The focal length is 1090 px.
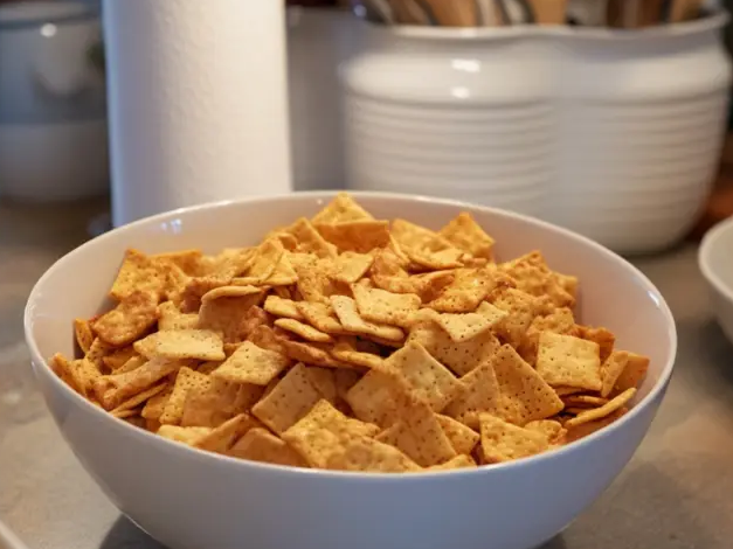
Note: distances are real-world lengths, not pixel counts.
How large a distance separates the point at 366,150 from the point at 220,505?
0.64m

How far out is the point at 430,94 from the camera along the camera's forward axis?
41.2 inches

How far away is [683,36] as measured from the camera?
110cm

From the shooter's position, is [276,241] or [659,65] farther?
[659,65]

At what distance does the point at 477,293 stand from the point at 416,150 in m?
0.42

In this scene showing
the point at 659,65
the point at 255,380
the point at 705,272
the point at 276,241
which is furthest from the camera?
the point at 659,65

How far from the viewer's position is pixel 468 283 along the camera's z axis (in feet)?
2.27

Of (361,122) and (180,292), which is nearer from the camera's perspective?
(180,292)

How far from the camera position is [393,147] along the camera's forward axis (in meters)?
1.08

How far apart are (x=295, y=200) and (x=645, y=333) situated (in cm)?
29

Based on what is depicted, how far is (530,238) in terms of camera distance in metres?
0.80

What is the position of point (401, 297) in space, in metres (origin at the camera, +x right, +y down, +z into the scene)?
(0.02, 0.01, 0.66)

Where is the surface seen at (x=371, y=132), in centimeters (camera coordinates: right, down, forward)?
(0, -14, 109)

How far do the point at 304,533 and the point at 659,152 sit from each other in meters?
0.73

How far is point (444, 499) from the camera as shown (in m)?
0.49

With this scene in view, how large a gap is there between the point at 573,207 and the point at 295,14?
38 cm

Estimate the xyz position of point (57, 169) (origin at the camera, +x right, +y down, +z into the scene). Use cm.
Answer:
(-37, -13, 131)

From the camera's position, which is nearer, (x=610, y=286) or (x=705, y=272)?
(x=610, y=286)

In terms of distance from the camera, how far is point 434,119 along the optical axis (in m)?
1.05

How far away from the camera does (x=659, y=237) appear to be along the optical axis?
3.84ft

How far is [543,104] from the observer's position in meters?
1.08

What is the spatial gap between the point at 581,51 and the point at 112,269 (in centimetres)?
55

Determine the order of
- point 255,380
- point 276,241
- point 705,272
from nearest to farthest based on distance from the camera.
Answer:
point 255,380, point 276,241, point 705,272
